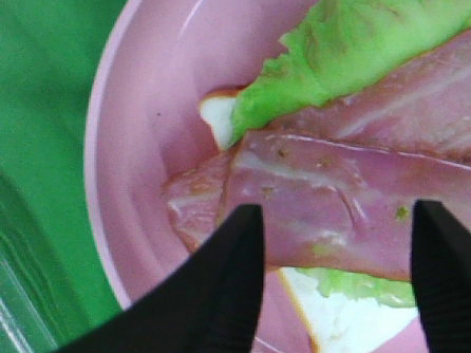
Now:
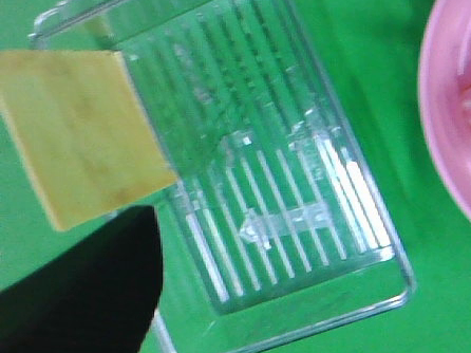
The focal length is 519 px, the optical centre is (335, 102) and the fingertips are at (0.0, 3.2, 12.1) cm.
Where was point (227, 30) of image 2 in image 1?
out of view
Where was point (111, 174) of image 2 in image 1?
out of view
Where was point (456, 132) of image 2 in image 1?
[162, 245]
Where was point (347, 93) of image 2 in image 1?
out of view
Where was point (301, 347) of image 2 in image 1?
out of view
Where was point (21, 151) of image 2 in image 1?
out of view
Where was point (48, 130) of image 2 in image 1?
out of view
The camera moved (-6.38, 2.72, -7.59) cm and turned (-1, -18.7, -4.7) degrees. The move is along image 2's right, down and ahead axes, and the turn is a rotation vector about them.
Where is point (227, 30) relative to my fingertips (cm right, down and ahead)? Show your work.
Match in image 1: out of view, so can't triangulate
Depth by eye ~ 30.0 cm
Right of the camera = (x - centre x) * depth / focal length = (227 - 335) * 30.0 / 519 = -6.2 cm
Down from the camera = (y - centre y) * depth / focal length = (30 - 102) * 30.0 / 519 = -4.2 cm
From the fingertips = (right, down, depth) - fingertips = (-6.2, -4.2, 30.0) - (0.0, 3.2, 12.1) = (-6.2, -7.4, 17.9) cm
Would closing now pinch that exact spot? no
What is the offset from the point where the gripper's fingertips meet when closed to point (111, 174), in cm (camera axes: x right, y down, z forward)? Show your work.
Match in image 1: out of view, so can't triangulate
Depth by eye ~ 27.2 cm
Right of the camera ~ -11.6 cm
Down from the camera ~ 3.7 cm
From the fingertips = (right, down, depth) - fingertips = (-11.6, 3.7, 27.2) - (0.0, 3.2, 12.1) = (-11.6, 0.5, 15.1) cm
Would closing now pinch that exact spot? no
